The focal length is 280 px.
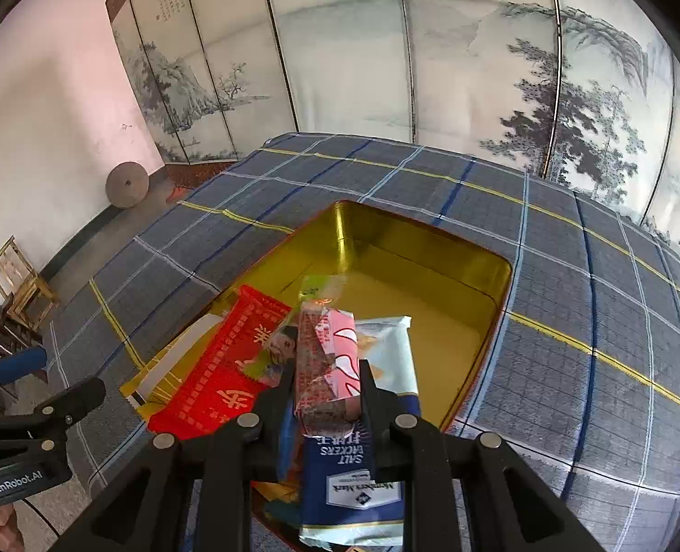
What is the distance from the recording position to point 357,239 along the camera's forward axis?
0.291 metres

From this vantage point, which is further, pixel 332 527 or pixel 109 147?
pixel 109 147

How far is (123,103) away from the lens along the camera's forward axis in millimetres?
1724

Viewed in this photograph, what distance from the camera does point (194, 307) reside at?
10.16 inches

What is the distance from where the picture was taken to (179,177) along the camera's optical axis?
1826 mm

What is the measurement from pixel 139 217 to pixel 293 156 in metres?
2.183

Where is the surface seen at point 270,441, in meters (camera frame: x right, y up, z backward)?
(-0.019, -0.047, -0.068)

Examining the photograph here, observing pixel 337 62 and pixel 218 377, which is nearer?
pixel 218 377

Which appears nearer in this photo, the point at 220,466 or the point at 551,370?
the point at 220,466

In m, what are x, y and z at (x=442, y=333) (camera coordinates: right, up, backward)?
(0.083, -0.045, -0.212)

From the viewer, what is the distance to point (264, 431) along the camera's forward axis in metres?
0.071

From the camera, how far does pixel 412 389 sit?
12.1cm

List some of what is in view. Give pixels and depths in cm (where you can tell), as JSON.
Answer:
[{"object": "red packet", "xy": [222, 368], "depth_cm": 13.1}, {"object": "green packet", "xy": [317, 287]}, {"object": "gold tin", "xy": [422, 260], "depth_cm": 25.7}, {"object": "painted folding screen", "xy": [422, 69], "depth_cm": 72.0}]

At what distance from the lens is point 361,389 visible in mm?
94

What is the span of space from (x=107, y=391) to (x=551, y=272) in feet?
1.580

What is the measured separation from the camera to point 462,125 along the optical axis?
79.2cm

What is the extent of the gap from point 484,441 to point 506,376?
5.71 inches

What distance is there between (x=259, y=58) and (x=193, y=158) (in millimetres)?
957
